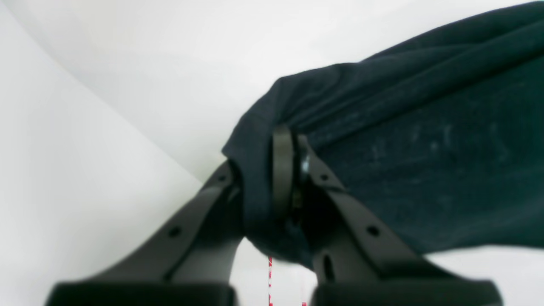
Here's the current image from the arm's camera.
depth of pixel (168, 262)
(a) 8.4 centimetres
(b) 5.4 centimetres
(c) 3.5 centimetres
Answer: b
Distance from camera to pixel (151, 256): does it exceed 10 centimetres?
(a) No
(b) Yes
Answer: a
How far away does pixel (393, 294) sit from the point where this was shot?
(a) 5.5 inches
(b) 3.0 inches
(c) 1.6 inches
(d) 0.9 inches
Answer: c
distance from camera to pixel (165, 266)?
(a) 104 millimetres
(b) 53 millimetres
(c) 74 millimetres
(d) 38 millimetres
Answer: b
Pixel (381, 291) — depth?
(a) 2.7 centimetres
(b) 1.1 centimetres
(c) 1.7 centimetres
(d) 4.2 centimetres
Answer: d
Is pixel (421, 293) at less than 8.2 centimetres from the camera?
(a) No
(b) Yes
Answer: b
